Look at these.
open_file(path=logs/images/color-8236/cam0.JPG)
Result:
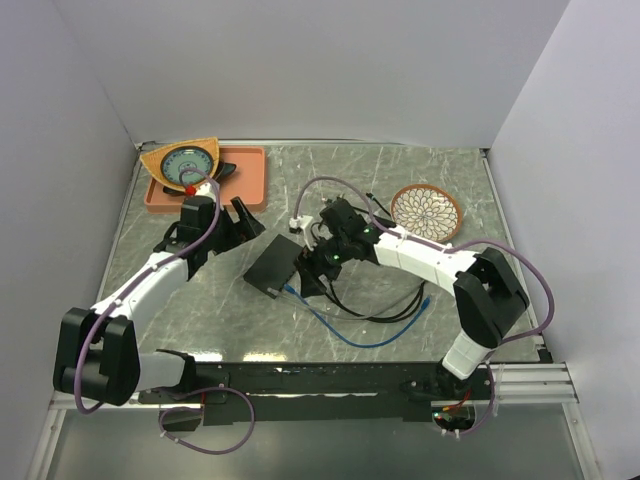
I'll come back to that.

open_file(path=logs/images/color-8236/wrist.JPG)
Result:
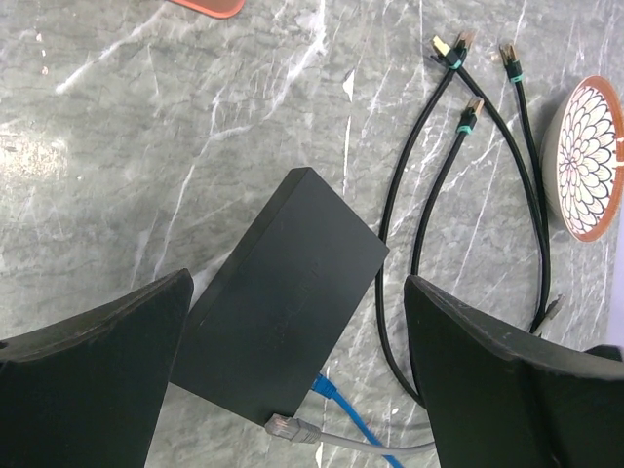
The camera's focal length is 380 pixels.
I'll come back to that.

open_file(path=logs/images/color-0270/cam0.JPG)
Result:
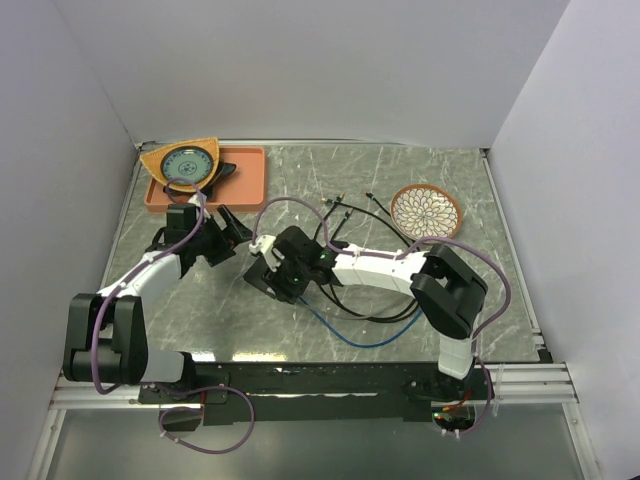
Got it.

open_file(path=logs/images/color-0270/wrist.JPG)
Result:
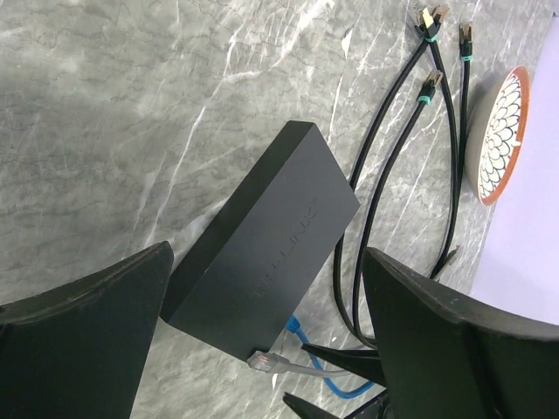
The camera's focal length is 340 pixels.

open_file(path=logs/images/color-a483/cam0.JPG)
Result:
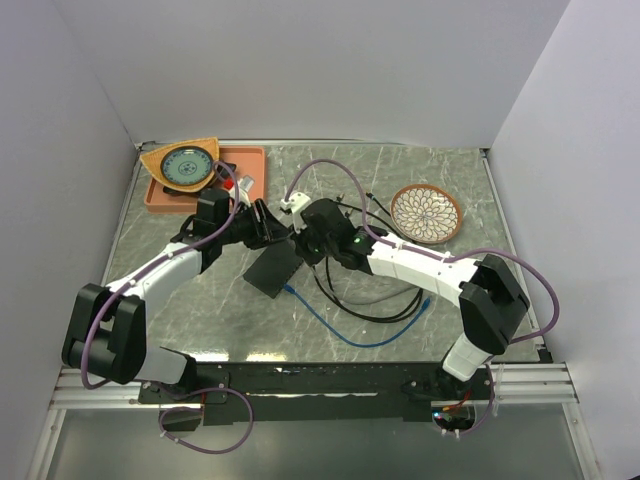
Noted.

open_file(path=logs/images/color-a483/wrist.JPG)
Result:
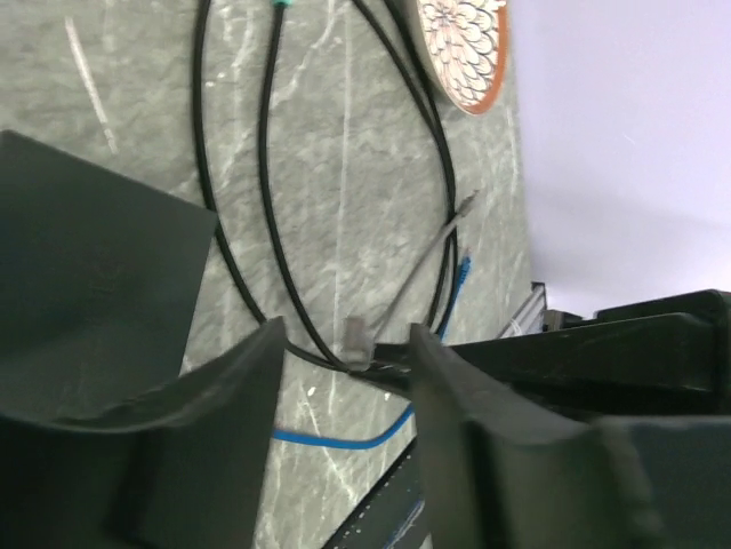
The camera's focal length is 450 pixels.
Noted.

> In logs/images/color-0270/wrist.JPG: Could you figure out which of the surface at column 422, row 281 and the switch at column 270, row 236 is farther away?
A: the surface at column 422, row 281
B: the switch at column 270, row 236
B
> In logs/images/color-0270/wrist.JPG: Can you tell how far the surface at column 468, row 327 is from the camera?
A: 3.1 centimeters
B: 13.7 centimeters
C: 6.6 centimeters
C
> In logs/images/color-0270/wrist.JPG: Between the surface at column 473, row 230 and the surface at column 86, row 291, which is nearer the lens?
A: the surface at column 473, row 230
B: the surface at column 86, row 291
B
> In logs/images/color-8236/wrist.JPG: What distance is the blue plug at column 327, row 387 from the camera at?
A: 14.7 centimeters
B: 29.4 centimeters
B
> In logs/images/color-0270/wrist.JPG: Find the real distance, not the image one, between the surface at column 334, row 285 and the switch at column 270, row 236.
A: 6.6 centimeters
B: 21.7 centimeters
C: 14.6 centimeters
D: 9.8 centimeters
C
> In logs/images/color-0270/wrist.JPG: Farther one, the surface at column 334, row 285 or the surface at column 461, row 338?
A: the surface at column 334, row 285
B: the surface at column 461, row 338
A
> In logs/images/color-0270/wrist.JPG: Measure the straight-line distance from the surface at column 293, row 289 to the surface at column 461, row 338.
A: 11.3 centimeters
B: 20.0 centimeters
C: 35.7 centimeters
B
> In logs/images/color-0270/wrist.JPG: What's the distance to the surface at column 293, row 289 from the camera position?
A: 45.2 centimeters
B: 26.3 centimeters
B
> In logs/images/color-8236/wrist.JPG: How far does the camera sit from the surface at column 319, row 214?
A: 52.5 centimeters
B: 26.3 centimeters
B
